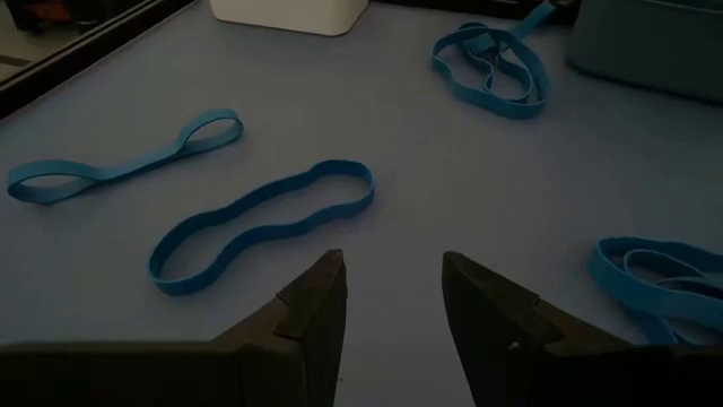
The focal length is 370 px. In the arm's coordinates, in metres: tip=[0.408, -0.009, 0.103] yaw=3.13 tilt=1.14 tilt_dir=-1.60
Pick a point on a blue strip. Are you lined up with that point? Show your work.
Blue strip: pixel (337, 167)
Going straight down, the gripper lands at: (376, 390)
Error right in the image ≈ -0.027 m
Error up in the image ≈ 0.152 m
Image right, in the arm's axes = (cos(yaw), sin(yaw)) = (cos(3.13), sin(3.13)) = (-1.000, 0.012)
Image up, in the arm's axes = (-sin(yaw), cos(yaw)) = (-0.012, -1.000)
Move = error right × image right + error up × image up = -0.027 × (-1.000, 0.012) + 0.152 × (-0.012, -1.000) = (0.025, -0.152) m
New position = tip + move = (0.408, -0.009) + (0.025, -0.152) = (0.433, -0.161) m
Length of the move = √(0.025² + (-0.152)²) = 0.154 m
Lined up (within 0.02 m)? 0.154 ≥ 0.02, so no
